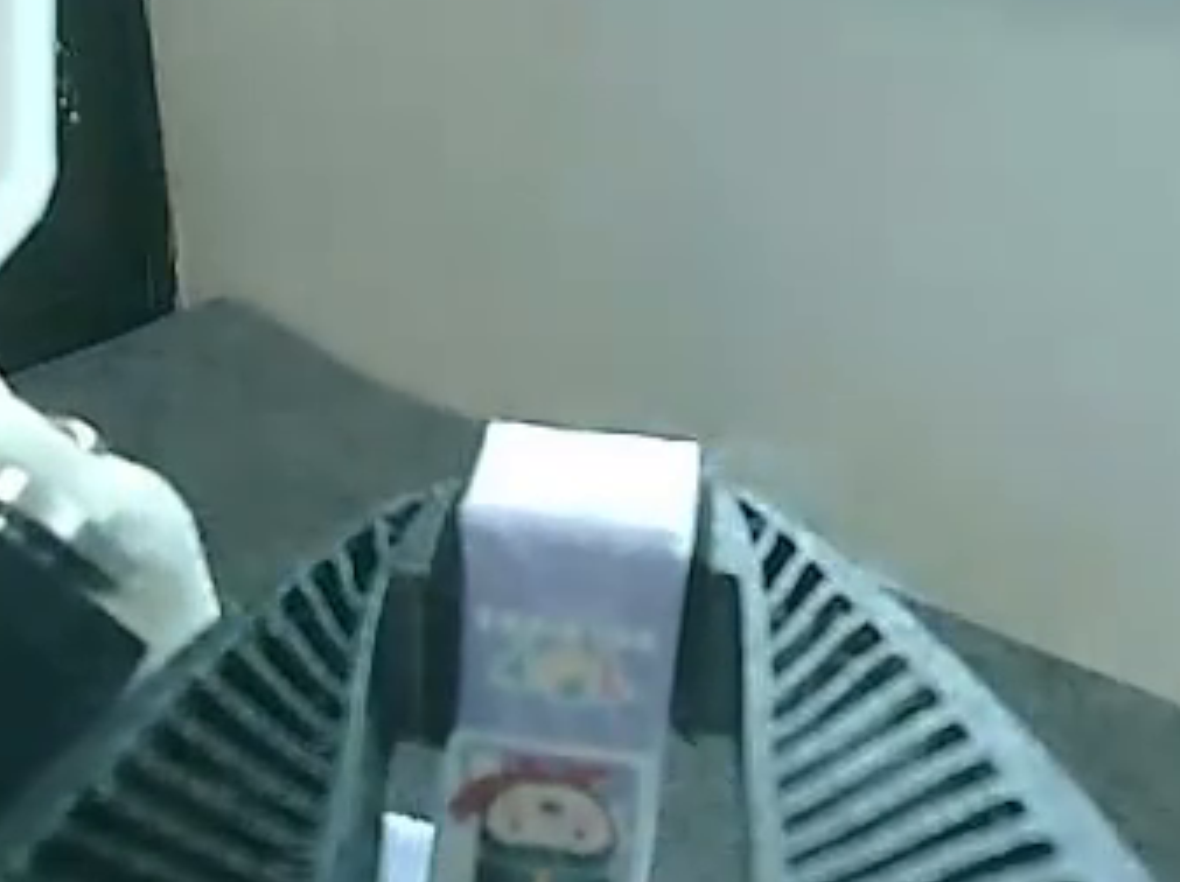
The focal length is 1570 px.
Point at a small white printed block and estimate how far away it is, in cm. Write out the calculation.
Pixel: (551, 754)
Edge pixels: (447, 738), (658, 767)
Apparent size = sqrt((658 - 447)**2 + (767 - 738)**2) = 213 px
Real size ~ 1.6 cm
Depth = focal length * real size / apparent size = 1570 * 1.6 / 213 = 11.8 cm
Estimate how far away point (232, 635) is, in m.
0.103
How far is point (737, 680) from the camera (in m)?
0.106
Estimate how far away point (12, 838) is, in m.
0.084
